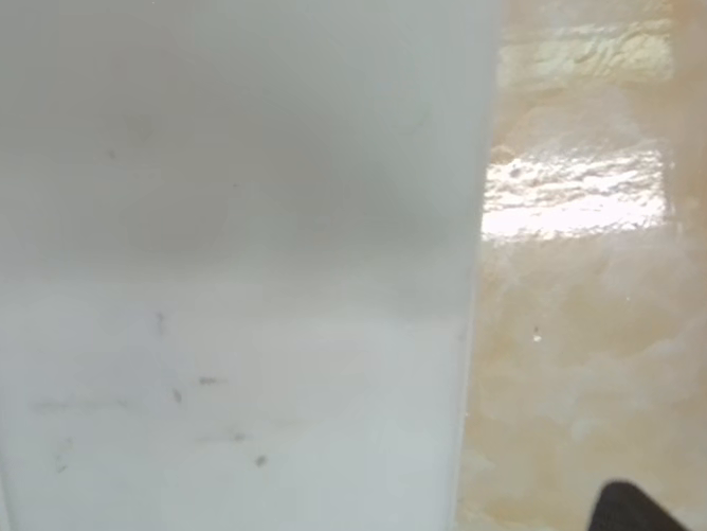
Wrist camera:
From where the camera sits, does the spot at (140, 452) lie nearer than the spot at (505, 95)? Return a boolean. Answer: true
How far does the camera sit from the spot at (584, 23)? Use cm. Tell me briefly. Answer: 16.6 centimeters from the camera.
Which sits closer to the camera, the spot at (119, 503) or the spot at (657, 92), in this frame? Answer in a sentence. Answer: The spot at (119, 503) is nearer.
